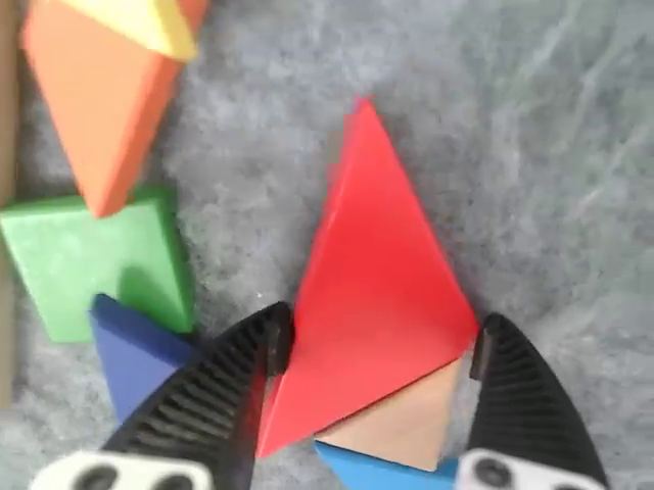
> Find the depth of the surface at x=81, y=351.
13.1 cm
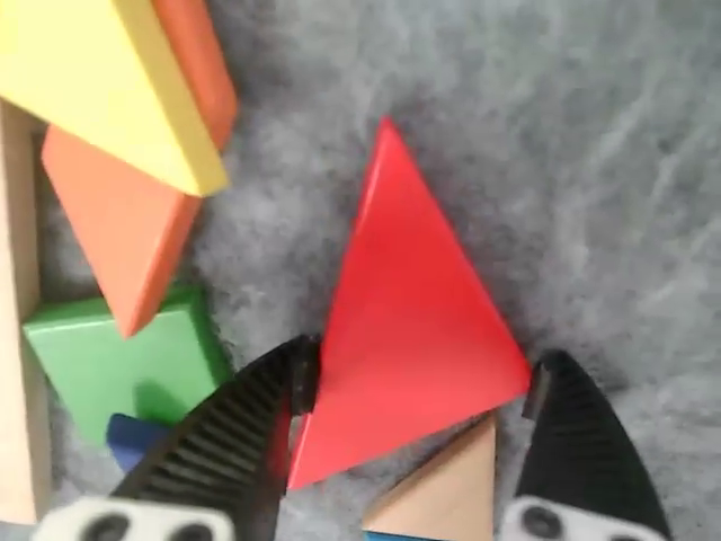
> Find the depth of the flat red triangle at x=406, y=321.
10.4 cm
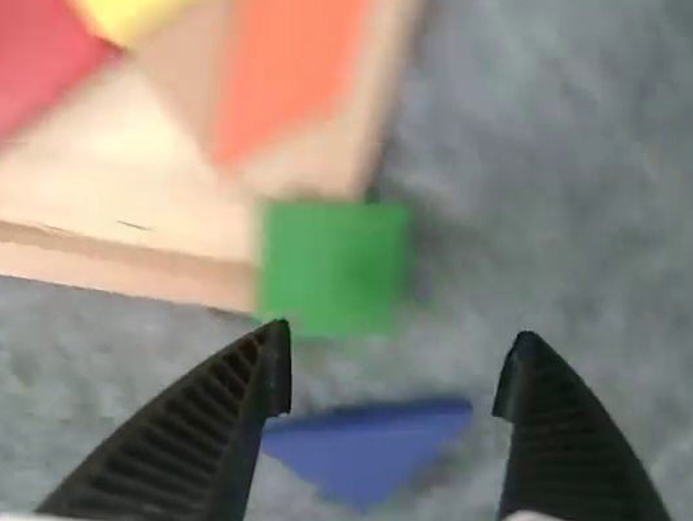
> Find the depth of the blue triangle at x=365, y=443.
18.4 cm
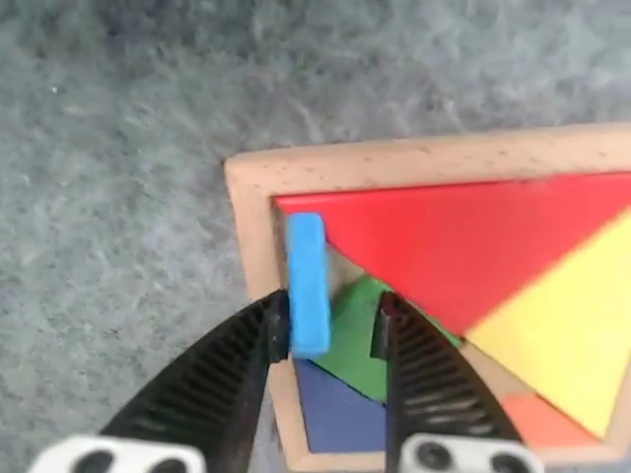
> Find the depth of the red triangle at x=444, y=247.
12.7 cm
